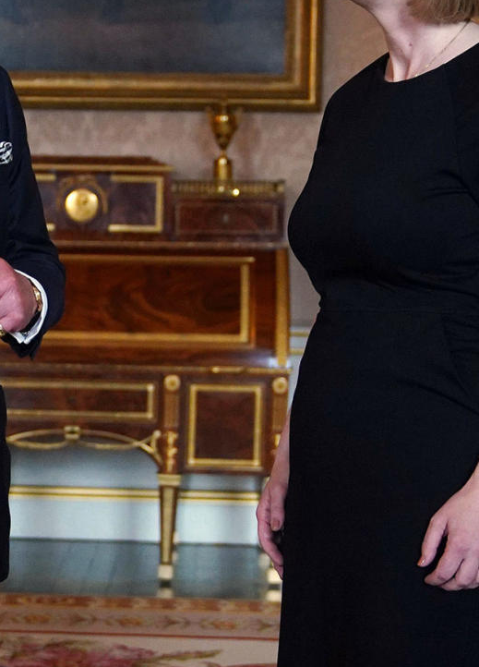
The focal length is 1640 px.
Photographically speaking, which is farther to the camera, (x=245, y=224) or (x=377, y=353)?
(x=245, y=224)

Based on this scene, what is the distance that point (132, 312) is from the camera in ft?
20.7

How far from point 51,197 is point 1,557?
15.1 feet

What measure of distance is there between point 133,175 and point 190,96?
1.85 feet

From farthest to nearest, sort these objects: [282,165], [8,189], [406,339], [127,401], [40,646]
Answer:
[282,165], [127,401], [40,646], [8,189], [406,339]

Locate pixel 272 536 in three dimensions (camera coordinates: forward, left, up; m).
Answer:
(2.19, -0.04, -0.27)

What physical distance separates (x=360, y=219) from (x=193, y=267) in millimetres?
4572

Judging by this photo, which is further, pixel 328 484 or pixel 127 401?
pixel 127 401

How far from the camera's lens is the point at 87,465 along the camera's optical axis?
693 cm

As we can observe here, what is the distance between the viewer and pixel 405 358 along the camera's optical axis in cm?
190

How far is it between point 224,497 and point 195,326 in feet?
3.06

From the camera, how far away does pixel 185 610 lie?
209 inches

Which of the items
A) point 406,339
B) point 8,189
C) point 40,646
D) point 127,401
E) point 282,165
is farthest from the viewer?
point 282,165

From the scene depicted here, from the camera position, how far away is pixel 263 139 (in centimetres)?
722

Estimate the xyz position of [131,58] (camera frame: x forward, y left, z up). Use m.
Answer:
(7.15, 0.47, 1.17)

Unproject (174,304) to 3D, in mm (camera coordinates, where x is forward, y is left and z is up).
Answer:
(6355, 249, 111)

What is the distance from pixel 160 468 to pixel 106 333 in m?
0.56

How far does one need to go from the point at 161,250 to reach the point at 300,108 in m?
1.03

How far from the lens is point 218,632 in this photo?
5033 mm

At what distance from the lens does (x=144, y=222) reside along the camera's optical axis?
6.75 metres

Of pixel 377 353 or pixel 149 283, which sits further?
pixel 149 283

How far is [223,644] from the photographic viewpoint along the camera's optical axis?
4884mm

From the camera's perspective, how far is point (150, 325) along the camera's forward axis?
6.29 metres
